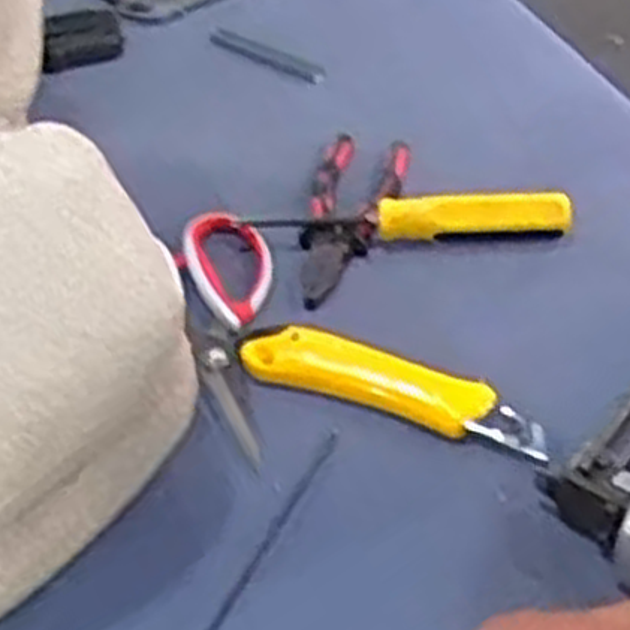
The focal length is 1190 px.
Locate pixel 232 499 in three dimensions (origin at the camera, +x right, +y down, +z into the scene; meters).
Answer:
(-0.040, 0.089, 0.590)

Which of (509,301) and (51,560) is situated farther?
(509,301)

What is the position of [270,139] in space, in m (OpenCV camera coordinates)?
(-0.031, -0.122, 0.824)

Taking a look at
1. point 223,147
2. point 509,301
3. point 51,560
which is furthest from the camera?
point 223,147

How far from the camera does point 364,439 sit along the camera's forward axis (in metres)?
0.611

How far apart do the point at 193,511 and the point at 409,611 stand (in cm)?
11.4

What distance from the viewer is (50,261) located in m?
0.531

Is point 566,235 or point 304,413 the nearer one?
point 304,413

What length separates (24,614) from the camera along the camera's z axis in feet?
1.776

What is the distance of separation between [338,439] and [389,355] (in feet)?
0.185

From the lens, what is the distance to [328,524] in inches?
22.61

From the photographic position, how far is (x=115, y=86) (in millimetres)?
852

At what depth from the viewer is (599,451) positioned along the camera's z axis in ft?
1.847

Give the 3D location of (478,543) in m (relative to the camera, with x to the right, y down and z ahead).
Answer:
(0.075, 0.105, 0.562)

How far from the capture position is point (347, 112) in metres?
0.856

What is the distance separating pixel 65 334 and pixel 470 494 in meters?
0.210

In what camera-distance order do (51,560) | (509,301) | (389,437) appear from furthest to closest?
(509,301)
(389,437)
(51,560)

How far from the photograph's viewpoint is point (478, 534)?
56.5 centimetres

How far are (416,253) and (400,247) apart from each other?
0.010m

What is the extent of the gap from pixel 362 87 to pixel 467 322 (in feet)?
0.888

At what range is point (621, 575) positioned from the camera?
0.548 meters

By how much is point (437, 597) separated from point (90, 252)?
0.220 m
